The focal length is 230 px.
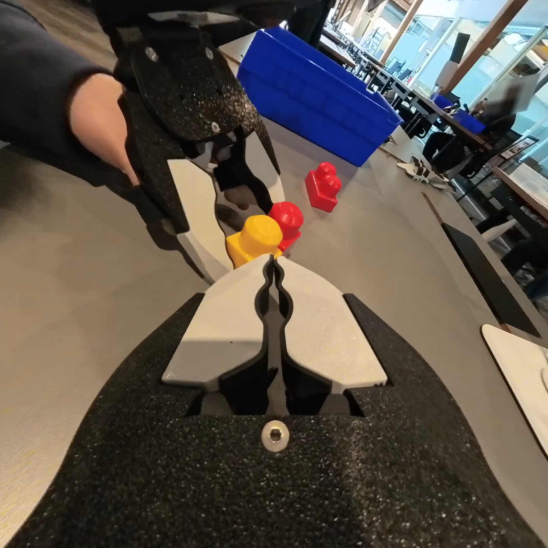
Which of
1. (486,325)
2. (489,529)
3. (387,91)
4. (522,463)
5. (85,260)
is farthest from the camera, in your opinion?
(387,91)

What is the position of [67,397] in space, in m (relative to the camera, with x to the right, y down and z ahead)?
(-0.097, 0.059, 0.111)

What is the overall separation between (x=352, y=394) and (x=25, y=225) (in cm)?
20.7

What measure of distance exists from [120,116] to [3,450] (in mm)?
175

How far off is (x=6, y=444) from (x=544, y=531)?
0.345 meters

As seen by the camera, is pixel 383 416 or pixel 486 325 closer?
pixel 383 416

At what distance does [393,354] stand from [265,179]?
16.1 cm

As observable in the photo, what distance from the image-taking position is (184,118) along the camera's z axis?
133 mm

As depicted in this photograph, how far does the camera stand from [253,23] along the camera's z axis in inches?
4.22

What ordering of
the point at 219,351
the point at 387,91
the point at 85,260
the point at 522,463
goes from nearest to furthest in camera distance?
the point at 219,351 → the point at 85,260 → the point at 522,463 → the point at 387,91

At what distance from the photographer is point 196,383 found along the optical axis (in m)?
0.062

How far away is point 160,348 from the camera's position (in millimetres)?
72

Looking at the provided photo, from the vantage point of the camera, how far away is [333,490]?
41mm

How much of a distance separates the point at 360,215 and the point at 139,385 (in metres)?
0.366

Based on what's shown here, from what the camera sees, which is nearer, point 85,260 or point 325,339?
point 325,339

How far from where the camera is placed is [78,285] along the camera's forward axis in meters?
0.141

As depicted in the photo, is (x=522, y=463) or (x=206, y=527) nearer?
(x=206, y=527)

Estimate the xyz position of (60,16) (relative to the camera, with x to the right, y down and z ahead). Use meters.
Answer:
(-0.282, -0.341, 0.314)

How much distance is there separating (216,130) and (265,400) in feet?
0.568

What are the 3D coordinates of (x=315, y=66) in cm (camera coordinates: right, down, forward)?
(6.6, -32.4, 36.7)

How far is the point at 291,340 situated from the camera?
74 millimetres

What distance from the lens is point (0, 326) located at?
116mm

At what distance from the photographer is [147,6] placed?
0.342 ft
